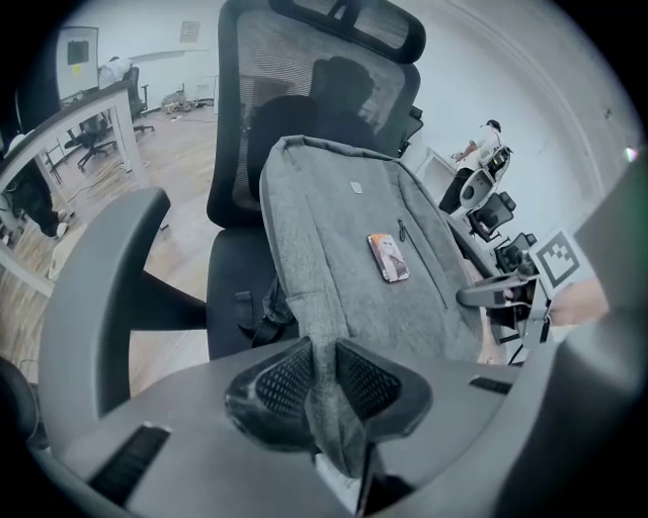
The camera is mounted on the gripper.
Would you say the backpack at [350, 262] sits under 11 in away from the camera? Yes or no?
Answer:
yes
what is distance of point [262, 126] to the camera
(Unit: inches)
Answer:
8.6 in
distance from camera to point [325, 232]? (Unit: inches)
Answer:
6.5 in
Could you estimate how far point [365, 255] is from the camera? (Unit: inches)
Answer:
6.7 in
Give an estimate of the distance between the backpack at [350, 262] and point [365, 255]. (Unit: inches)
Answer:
0.8 in
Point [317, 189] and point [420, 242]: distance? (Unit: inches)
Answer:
6.8 in
